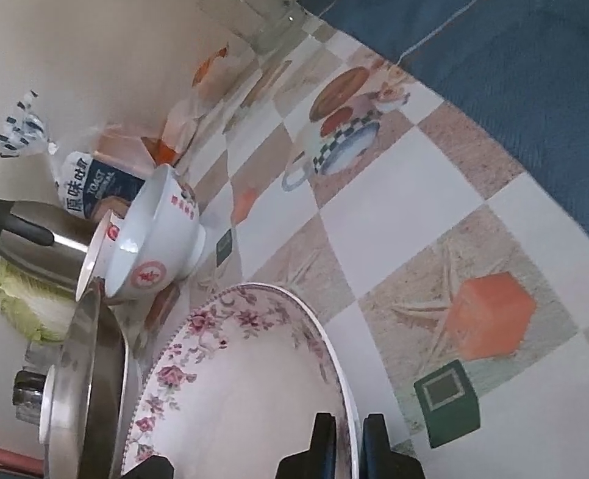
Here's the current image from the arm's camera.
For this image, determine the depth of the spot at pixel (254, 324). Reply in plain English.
Around 17.4 centimetres.
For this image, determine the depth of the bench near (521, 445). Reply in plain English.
Around 7.9 centimetres.
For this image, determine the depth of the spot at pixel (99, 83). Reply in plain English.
Around 51.8 centimetres.
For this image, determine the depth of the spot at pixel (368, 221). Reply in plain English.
Around 16.7 centimetres.
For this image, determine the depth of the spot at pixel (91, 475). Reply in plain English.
Around 19.7 centimetres.
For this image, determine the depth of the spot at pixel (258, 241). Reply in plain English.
Around 23.2 centimetres.
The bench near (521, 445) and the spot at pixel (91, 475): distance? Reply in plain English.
That's roughly 26.4 centimetres.
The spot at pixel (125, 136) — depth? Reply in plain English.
Around 48.7 centimetres.
